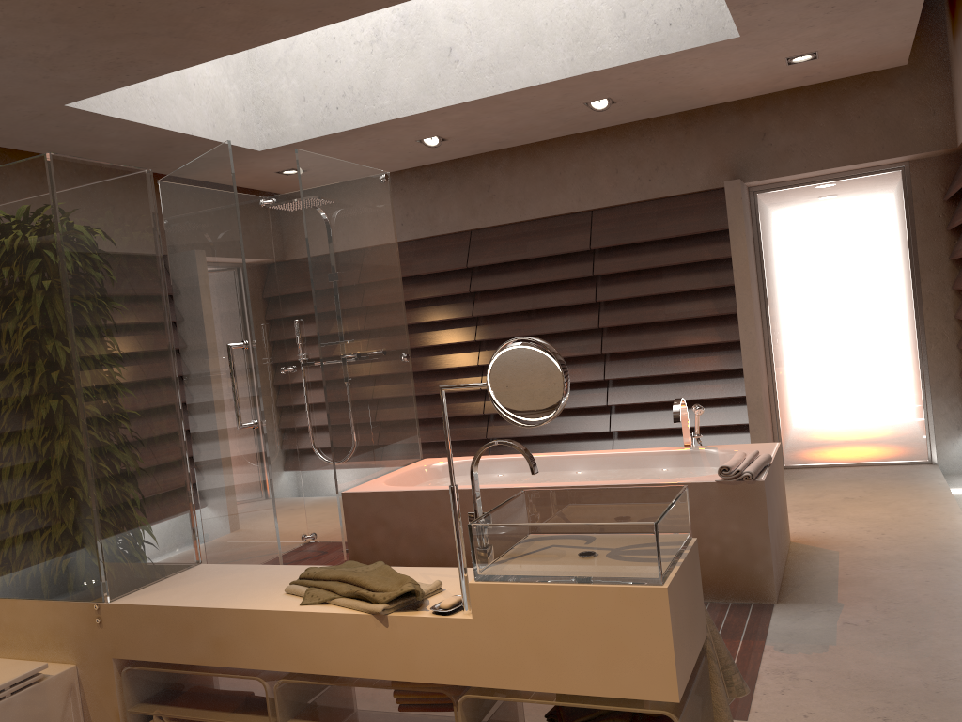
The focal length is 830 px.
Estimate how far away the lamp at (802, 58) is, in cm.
456.9
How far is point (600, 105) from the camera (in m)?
4.98
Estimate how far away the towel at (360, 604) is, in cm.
206.7
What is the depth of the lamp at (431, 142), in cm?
550.5
